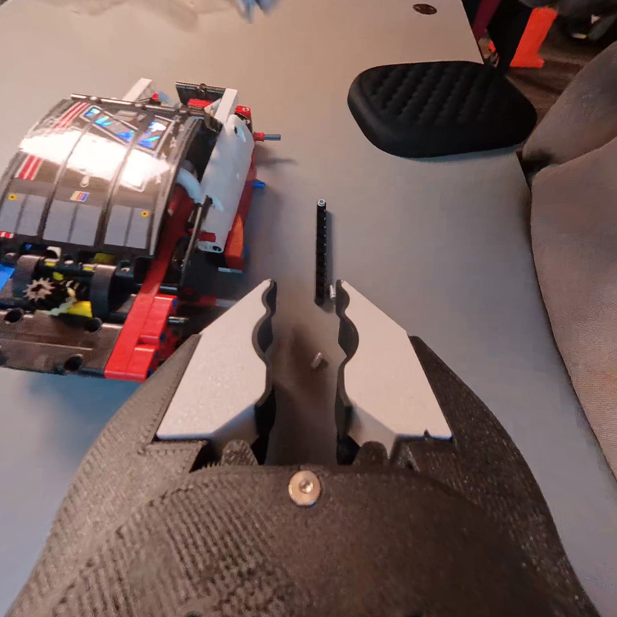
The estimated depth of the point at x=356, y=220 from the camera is 21.0 cm.
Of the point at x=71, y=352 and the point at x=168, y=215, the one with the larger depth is the point at x=168, y=215.
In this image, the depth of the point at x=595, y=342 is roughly 16.4 cm.
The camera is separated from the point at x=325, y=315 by 17.3 cm.
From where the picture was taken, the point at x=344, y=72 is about 30.0 cm away.
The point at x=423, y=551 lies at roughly 4.3 cm from the camera.
